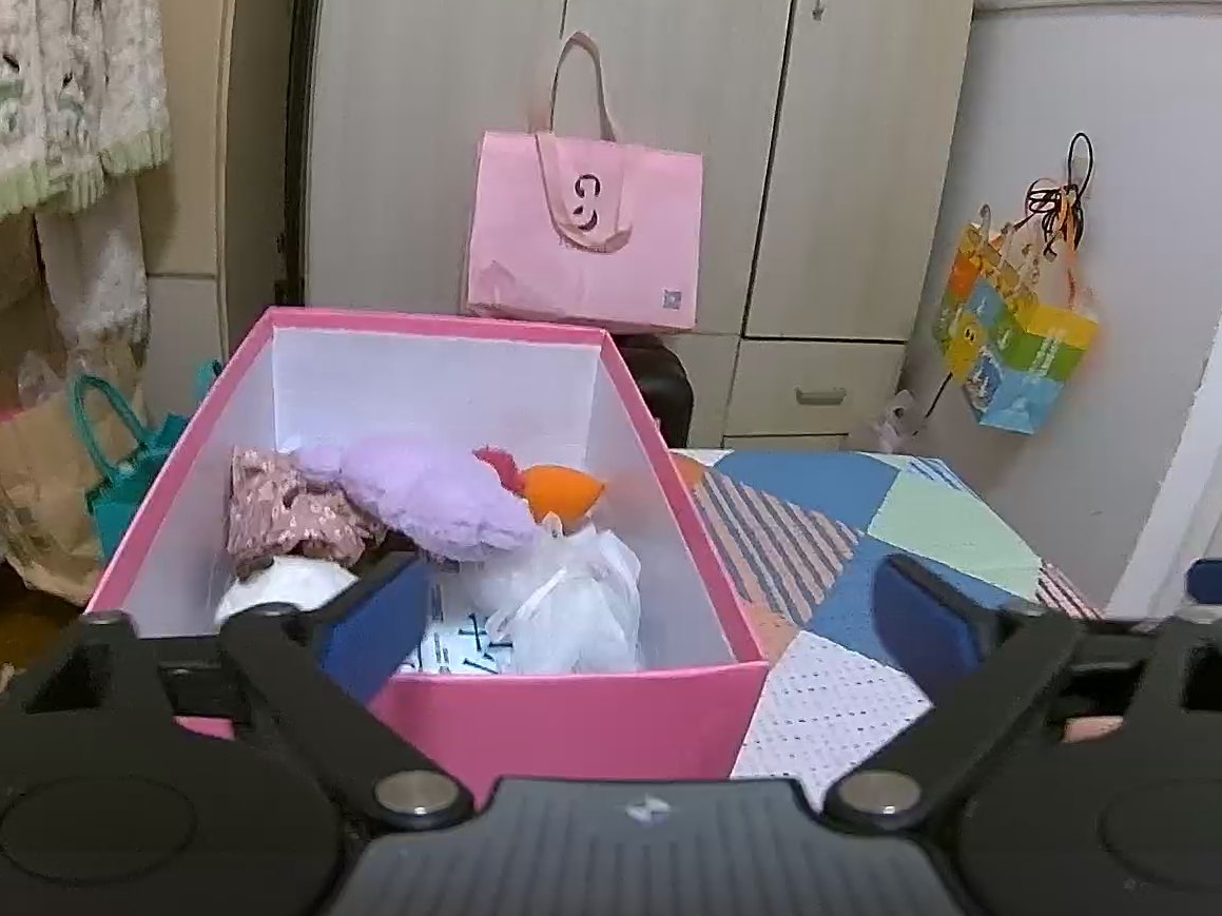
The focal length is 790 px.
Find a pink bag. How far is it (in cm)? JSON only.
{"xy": [583, 227], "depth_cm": 104.6}
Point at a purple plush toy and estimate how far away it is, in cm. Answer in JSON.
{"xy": [437, 493], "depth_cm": 28.8}
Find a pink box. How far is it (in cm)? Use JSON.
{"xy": [548, 393], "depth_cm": 46.8}
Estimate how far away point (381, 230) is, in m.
1.084
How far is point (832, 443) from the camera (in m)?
1.449
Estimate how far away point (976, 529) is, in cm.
52.2
